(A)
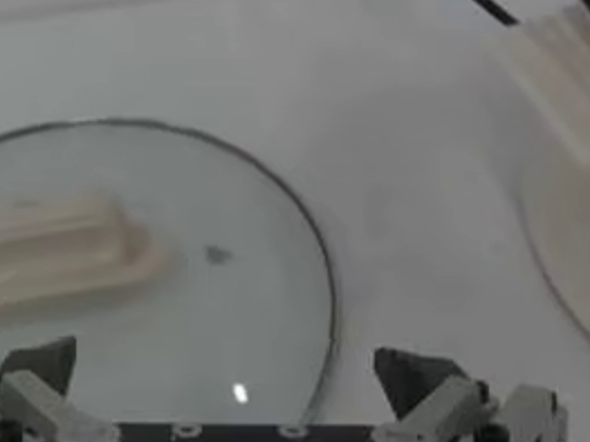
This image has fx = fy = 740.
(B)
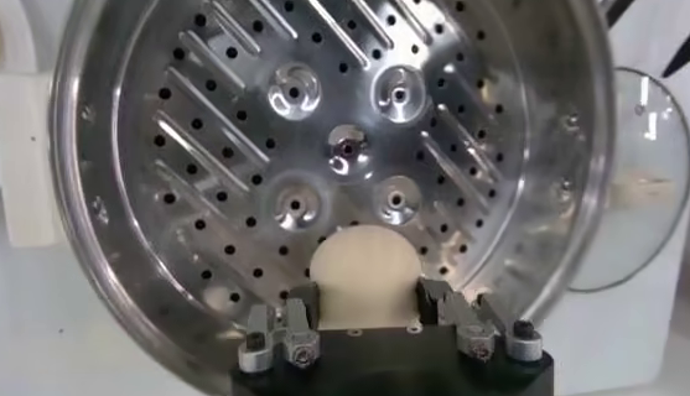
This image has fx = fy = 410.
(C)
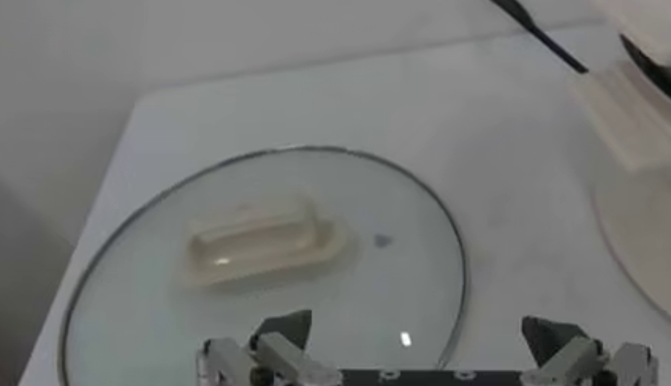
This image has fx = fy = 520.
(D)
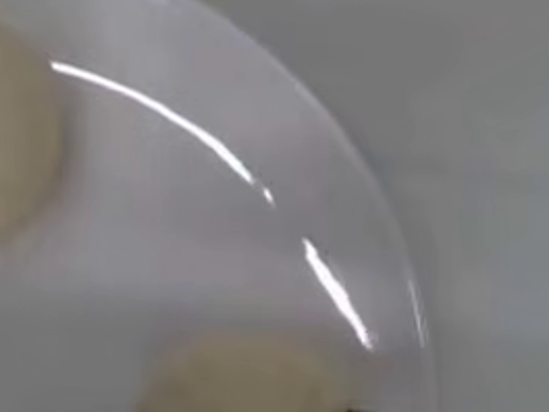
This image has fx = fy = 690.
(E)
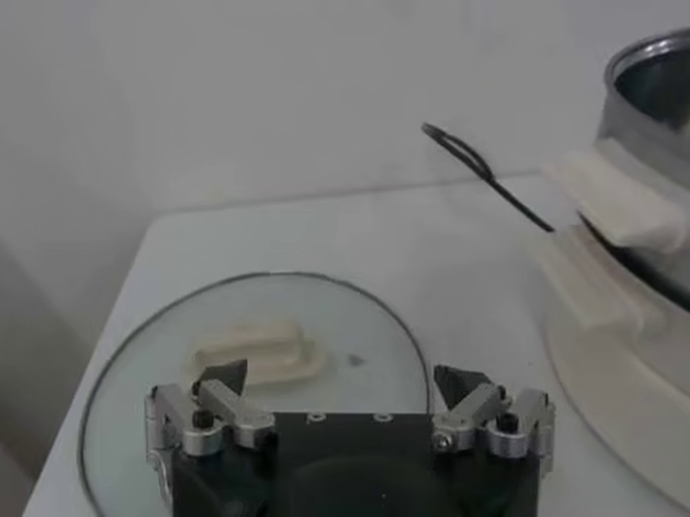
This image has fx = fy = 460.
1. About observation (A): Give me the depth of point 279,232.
393 millimeters
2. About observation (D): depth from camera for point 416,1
305 millimeters
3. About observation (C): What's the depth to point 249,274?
341 millimeters
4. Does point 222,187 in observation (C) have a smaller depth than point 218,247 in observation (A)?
Nope
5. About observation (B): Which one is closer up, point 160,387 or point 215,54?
Point 215,54
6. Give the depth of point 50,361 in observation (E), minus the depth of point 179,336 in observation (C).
367 millimeters
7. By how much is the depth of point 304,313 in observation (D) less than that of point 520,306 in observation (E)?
183 millimeters
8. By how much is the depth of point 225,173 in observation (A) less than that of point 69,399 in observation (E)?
346 millimeters
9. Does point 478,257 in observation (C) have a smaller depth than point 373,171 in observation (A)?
Yep
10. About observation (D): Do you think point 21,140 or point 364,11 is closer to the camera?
Point 21,140
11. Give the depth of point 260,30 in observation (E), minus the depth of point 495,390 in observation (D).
210 millimeters
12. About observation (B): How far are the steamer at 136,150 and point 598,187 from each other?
284 millimeters
